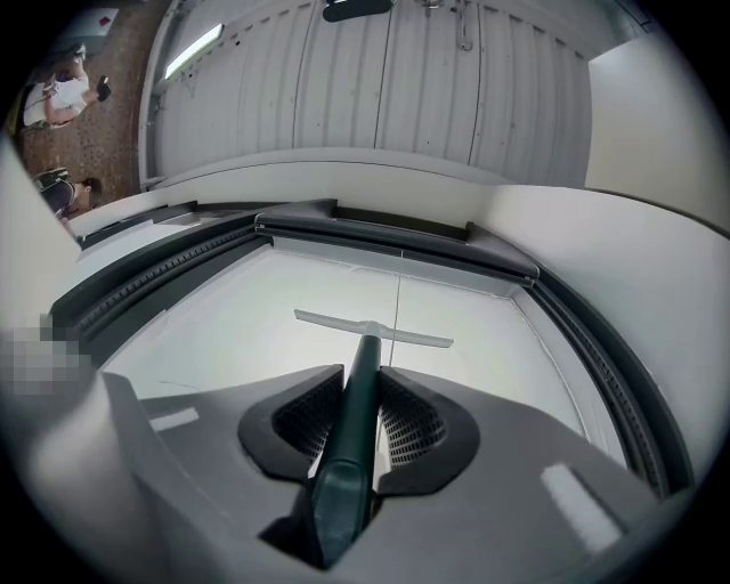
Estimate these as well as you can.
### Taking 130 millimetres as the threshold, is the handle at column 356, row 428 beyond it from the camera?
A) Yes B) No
B)

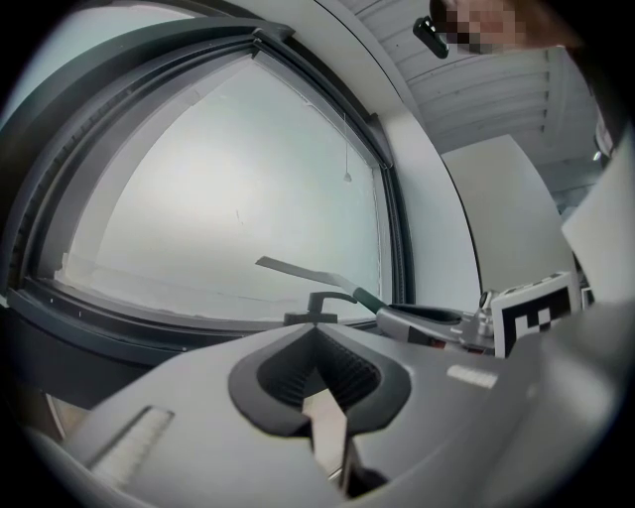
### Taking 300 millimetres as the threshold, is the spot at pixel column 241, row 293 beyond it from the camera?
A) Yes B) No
B)

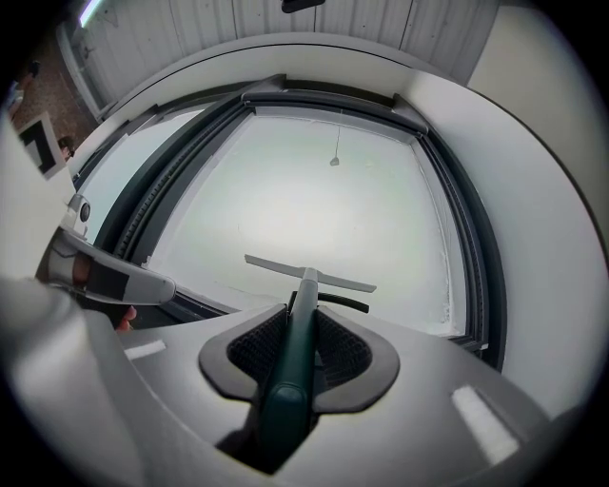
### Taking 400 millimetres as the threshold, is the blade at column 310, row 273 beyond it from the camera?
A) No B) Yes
A)

